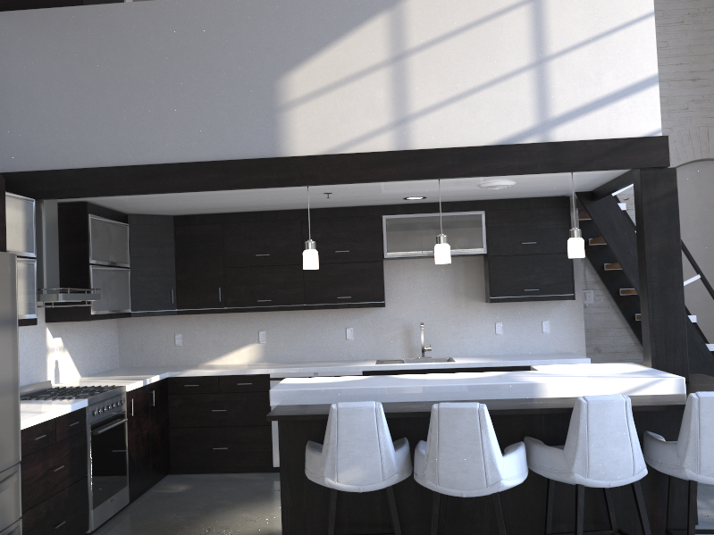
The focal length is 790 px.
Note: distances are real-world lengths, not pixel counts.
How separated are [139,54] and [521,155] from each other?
102 inches

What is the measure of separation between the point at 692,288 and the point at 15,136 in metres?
6.13

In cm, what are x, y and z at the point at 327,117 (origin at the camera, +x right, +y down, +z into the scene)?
(-19, -97, 513)

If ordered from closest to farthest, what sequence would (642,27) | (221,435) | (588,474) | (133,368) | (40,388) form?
(588,474) → (642,27) → (40,388) → (221,435) → (133,368)

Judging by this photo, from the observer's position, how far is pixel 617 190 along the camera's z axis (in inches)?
241

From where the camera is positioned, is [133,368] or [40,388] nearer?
[40,388]

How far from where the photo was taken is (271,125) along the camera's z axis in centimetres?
515

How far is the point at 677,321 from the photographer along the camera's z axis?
16.3 ft

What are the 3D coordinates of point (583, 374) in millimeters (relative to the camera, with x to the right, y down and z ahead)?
(1326, 630, 4718)

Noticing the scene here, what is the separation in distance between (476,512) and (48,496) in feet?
7.87

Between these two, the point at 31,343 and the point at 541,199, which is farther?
the point at 541,199

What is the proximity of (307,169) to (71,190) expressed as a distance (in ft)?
5.16

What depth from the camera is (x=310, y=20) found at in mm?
5158

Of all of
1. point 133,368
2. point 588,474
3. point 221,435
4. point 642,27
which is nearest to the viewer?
point 588,474

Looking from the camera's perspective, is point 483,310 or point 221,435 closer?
point 221,435

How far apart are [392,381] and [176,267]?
3.16m

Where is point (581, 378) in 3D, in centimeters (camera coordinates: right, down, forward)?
(127, 63, 454)

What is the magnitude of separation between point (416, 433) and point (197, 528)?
1731 millimetres

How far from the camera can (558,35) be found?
508cm

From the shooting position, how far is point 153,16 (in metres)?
5.21

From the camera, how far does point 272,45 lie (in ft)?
16.9

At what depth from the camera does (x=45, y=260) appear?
209 inches

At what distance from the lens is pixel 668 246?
4.99 metres
